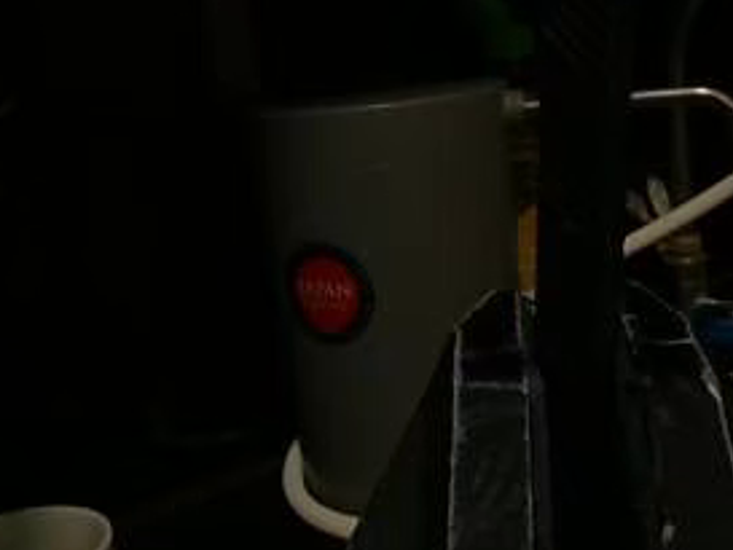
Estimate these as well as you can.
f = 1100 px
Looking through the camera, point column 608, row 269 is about 7.7 centimeters away.
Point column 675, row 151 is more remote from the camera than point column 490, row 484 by 59.3 centimeters.
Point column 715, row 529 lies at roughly 7.0 centimeters from the camera.
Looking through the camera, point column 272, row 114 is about 47.9 centimeters away.
